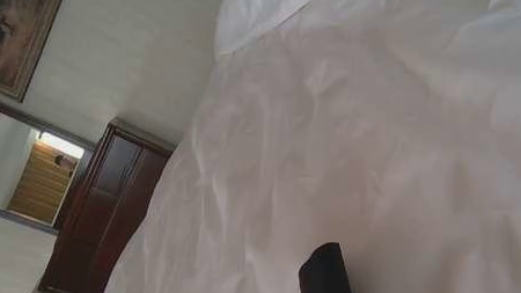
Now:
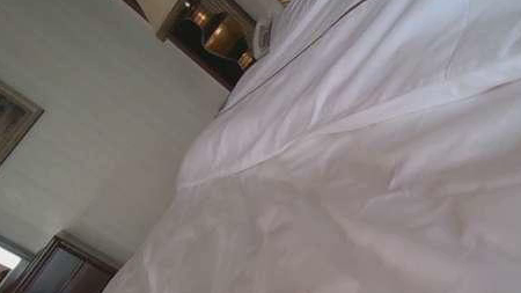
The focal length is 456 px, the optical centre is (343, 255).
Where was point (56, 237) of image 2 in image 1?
[110, 125]
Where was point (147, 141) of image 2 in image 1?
[180, 8]
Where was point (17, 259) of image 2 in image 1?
[81, 151]
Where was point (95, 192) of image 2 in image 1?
[138, 73]
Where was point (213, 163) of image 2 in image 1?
[249, 19]
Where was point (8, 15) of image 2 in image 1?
out of view
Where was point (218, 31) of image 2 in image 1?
out of view
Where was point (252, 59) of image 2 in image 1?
out of view
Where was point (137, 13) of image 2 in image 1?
out of view
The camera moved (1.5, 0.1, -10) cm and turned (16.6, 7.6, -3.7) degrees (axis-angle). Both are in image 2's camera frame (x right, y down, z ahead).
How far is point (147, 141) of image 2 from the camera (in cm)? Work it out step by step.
Match in image 1: (180, 8)
Lens distortion: small
Corrected for the turn = (180, 8) rotated by (-16.6, -7.6, 3.7) degrees = (142, 140)
Shift in x = 142 - 147 = -5 px, too small to triangulate
Depth ≈ 331.3 cm
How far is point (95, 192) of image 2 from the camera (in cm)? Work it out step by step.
Match in image 1: (138, 73)
Lens distortion: small
Corrected for the turn = (138, 73) rotated by (-16.6, -7.6, 3.7) degrees = (87, 193)
Shift in x = 87 - 95 = -8 px, too small to triangulate
Depth ≈ 319.3 cm
